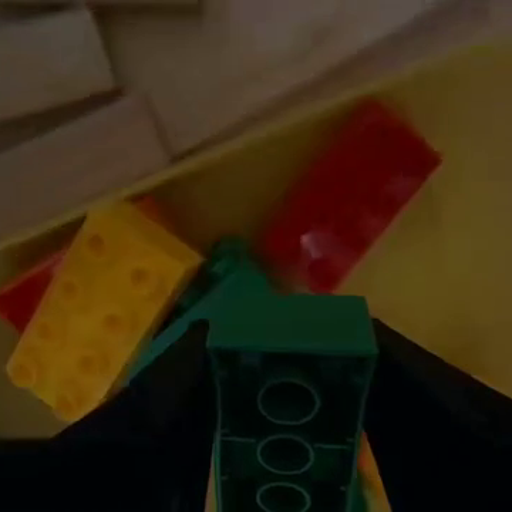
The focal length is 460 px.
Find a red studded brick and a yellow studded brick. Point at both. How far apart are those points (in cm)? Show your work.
Red studded brick: at (350, 177), depth ≈ 15.6 cm
Yellow studded brick: at (103, 305), depth ≈ 13.6 cm
Difference in the image plane ≈ 8.8 cm
Depth difference = 15.6 − 13.6 = 2.0 cm
Straight-line distance = √(difference in the image plane² + depth difference²) = √(8.8² + 2.0²) = 9.0 cm
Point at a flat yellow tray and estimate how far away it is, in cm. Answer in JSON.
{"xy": [499, 214], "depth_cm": 18.8}
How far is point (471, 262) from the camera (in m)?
0.194
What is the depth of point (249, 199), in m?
0.175
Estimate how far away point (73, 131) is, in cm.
15.3
